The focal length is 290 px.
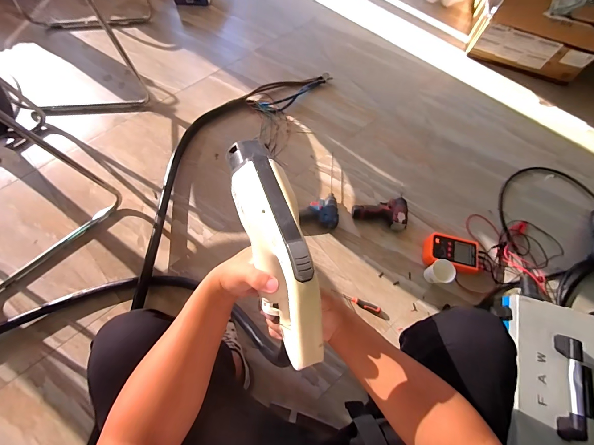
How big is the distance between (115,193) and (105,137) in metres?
0.293

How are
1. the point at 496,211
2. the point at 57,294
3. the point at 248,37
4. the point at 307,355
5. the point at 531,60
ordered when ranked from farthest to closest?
1. the point at 248,37
2. the point at 531,60
3. the point at 496,211
4. the point at 57,294
5. the point at 307,355

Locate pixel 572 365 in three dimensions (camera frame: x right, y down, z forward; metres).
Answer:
(0.702, 0.364, 0.744)

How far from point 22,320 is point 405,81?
1.708 m

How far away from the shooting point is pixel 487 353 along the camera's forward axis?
445mm

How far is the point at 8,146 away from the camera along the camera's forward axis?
1125mm

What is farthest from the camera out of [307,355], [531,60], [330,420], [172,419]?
[531,60]

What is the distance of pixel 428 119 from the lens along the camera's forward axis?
1.315 metres

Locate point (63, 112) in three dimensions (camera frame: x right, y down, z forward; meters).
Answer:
(-0.929, -0.439, 1.162)

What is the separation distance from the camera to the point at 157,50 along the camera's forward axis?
135.3cm

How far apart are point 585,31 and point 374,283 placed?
52.52 inches

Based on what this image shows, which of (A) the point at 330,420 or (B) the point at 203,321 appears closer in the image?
(B) the point at 203,321

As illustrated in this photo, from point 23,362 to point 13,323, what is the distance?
0.397 feet

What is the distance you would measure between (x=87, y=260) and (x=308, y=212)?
2.515ft

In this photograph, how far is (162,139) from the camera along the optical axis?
3.698 ft

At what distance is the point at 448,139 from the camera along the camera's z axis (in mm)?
1263

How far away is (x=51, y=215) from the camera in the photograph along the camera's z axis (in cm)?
103.5

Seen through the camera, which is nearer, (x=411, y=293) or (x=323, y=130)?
(x=411, y=293)

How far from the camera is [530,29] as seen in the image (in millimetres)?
1244

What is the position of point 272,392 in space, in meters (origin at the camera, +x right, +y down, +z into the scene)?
(-0.072, 0.501, 0.860)

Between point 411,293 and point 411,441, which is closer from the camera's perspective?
point 411,441

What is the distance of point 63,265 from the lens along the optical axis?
0.979 meters

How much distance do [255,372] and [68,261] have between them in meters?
0.727
